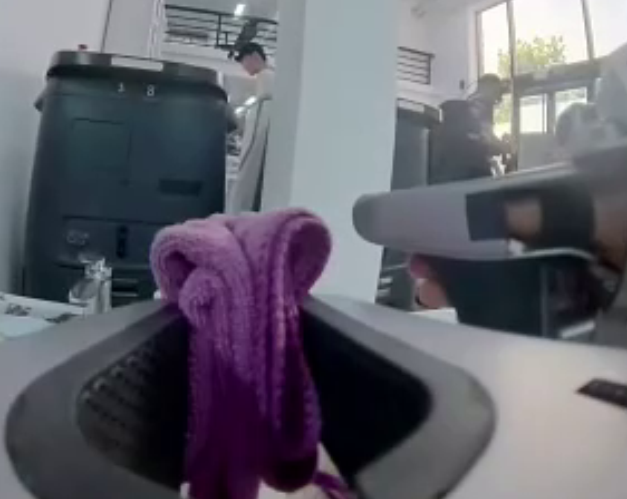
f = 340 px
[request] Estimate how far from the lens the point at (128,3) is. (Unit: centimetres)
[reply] I'd estimate 135.2 centimetres.
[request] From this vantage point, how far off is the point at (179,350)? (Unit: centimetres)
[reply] About 9.2 centimetres.
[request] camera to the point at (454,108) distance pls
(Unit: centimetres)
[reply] Approximately 141.5 centimetres.
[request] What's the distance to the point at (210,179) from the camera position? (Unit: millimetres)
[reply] 882 millimetres from the camera.
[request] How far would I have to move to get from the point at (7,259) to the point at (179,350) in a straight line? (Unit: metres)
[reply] They're about 1.179 metres apart.
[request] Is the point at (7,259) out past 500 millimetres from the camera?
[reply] Yes
